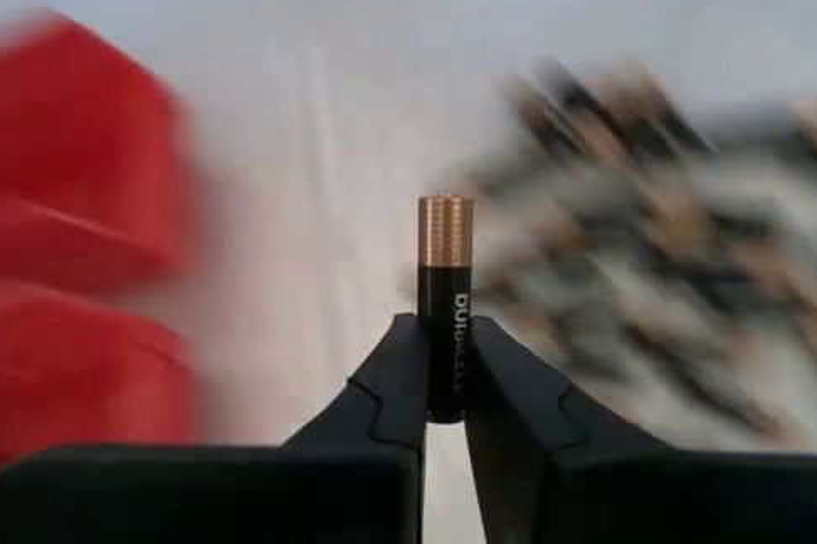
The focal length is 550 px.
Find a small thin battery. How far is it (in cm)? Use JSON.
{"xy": [446, 210], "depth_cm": 9.9}
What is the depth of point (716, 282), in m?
0.207
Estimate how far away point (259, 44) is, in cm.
34.6
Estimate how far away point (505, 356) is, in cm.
8.5
